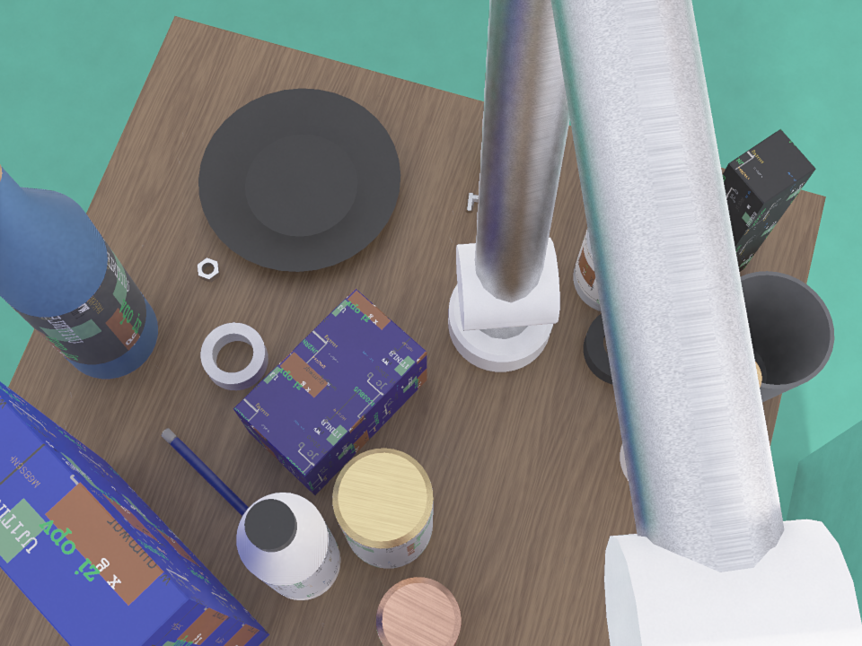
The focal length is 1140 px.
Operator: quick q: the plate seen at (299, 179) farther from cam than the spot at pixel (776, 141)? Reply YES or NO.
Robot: YES
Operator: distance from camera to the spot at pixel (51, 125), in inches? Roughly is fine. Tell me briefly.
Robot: Roughly 74 in from the viewpoint.
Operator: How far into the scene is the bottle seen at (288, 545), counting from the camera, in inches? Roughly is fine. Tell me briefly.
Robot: About 27 in from the camera.
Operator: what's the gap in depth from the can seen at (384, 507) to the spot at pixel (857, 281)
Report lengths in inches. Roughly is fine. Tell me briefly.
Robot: Just about 41 in.
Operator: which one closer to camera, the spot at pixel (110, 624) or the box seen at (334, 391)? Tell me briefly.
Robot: Closer: the spot at pixel (110, 624)
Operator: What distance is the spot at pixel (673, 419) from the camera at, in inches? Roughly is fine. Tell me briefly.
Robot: It's 14 in away.
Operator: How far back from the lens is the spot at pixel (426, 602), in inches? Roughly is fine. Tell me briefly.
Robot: I'd say 28 in.
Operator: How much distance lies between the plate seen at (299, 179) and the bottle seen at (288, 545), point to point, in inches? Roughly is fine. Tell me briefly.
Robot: ~14 in
